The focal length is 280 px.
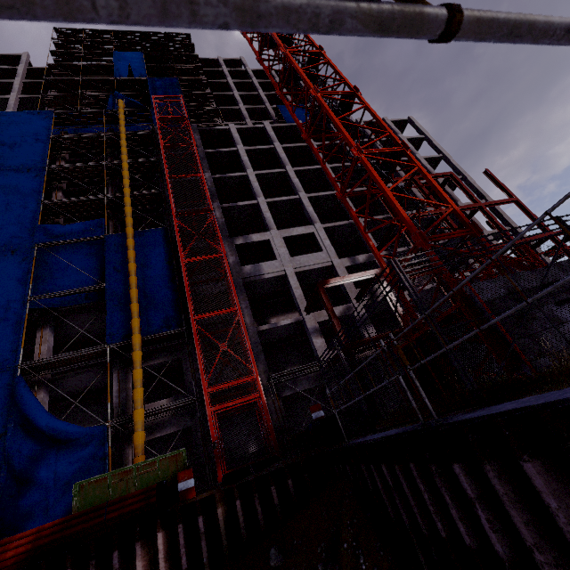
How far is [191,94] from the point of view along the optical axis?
38.6 m

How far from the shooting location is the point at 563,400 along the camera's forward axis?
240 cm

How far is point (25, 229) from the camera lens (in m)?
18.6

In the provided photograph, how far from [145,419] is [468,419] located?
16.1m

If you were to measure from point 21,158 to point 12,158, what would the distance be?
62cm

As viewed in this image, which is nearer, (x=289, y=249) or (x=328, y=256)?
(x=328, y=256)

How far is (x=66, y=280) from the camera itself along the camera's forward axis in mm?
17578

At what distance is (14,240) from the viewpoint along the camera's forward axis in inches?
711

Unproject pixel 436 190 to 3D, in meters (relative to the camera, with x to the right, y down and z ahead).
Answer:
(6.07, -3.79, 11.40)

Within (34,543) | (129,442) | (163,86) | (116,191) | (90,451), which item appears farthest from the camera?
(163,86)

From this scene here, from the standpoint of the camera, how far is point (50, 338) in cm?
1709

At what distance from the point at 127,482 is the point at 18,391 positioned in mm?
7905

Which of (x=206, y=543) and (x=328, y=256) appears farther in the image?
(x=328, y=256)

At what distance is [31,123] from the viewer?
24297 millimetres

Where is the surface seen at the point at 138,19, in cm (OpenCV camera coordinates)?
(-14, -26, 28)

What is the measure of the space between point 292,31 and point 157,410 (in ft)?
54.9

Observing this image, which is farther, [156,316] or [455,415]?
[156,316]

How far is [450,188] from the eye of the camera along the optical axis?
33.3 metres

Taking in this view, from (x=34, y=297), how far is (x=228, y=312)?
1138 centimetres

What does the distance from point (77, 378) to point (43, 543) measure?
37.3 ft

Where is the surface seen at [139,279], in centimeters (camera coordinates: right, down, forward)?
(-907, -36, 1775)

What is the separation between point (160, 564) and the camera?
22.6ft

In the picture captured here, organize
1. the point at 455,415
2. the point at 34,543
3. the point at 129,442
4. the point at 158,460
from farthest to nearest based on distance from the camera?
1. the point at 129,442
2. the point at 158,460
3. the point at 34,543
4. the point at 455,415
